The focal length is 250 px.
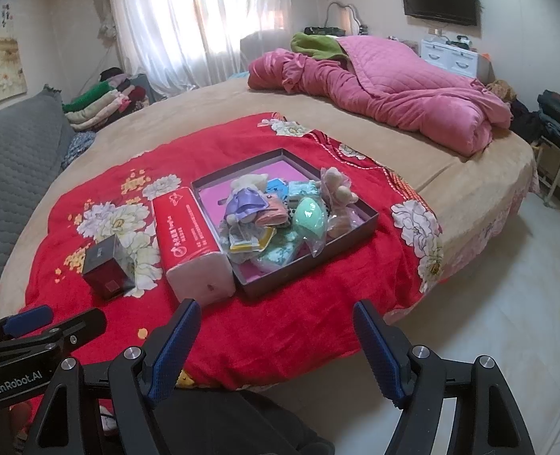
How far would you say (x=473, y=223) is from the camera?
41.1 cm

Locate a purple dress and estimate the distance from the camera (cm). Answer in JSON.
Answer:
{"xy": [244, 199], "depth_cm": 32.1}

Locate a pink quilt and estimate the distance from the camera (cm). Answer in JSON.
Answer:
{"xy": [384, 87], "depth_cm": 69.5}

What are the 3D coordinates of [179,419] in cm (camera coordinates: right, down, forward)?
(-11.5, 21.6, 19.7)

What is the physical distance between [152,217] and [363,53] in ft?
3.51

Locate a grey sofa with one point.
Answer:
(8, 162)

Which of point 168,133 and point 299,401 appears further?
point 168,133

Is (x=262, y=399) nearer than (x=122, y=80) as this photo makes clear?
Yes

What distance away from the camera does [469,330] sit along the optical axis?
0.61 meters

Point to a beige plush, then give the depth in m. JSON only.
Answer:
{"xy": [336, 185], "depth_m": 0.329}

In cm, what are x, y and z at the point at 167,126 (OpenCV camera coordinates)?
(-52.3, -47.7, 99.3)

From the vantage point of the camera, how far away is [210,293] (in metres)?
0.30

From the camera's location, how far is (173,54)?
6.721ft

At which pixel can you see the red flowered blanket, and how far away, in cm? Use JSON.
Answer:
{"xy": [292, 315], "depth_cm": 29.3}

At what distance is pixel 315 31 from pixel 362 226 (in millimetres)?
3475

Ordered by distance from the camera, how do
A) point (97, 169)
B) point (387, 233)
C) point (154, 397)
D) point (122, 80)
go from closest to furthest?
1. point (154, 397)
2. point (387, 233)
3. point (97, 169)
4. point (122, 80)

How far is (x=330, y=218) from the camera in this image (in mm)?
345

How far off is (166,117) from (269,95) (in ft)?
1.85

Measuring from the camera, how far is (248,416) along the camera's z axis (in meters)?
0.23

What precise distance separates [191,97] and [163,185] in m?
1.17

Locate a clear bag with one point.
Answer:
[310, 213]

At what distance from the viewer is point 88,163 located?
884mm

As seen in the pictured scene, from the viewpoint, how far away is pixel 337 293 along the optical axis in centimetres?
30.9
